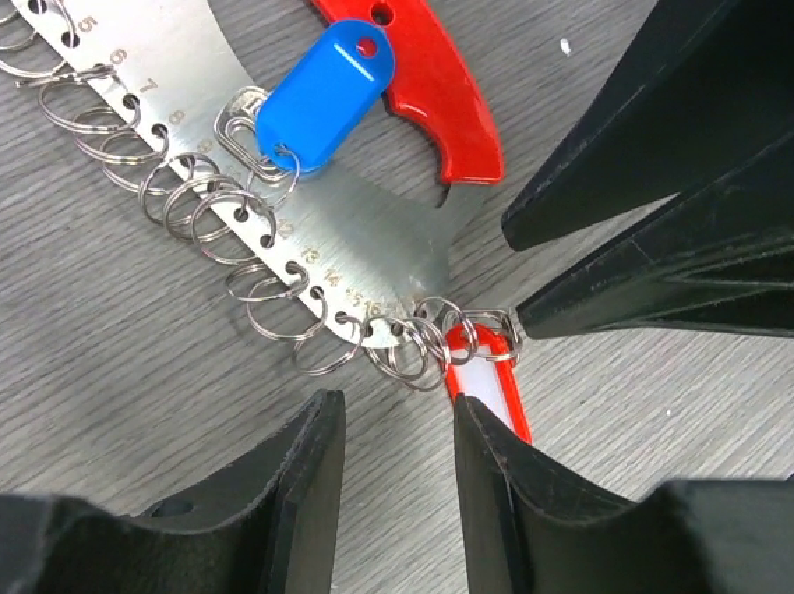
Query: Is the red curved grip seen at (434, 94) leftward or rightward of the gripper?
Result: right
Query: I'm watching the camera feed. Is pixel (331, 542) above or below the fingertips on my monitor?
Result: below
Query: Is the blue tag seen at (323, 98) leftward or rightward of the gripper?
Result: left
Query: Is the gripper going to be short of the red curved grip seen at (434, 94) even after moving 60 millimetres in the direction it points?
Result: yes
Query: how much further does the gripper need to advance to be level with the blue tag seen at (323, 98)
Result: 6.6 centimetres
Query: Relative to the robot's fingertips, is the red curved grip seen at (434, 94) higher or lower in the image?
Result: higher
